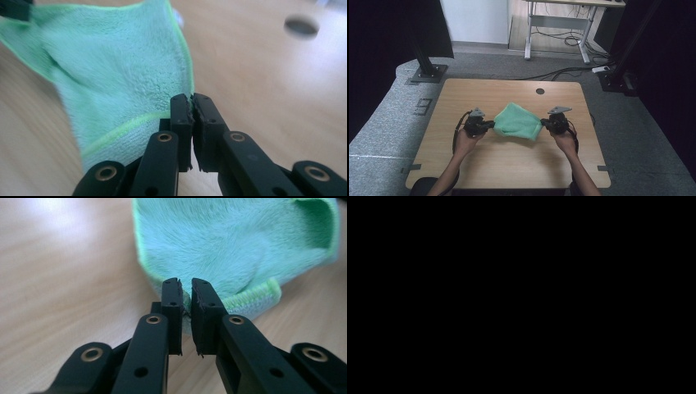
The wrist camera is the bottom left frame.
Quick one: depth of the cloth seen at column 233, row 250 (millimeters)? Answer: 201 mm
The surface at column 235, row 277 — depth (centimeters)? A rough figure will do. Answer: 18 cm
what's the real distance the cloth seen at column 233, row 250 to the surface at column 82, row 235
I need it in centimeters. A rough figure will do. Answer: 19 cm
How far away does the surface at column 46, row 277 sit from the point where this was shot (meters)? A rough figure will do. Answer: 0.18 m
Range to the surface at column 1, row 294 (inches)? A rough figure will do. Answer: 7 in
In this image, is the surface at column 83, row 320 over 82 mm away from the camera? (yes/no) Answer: yes
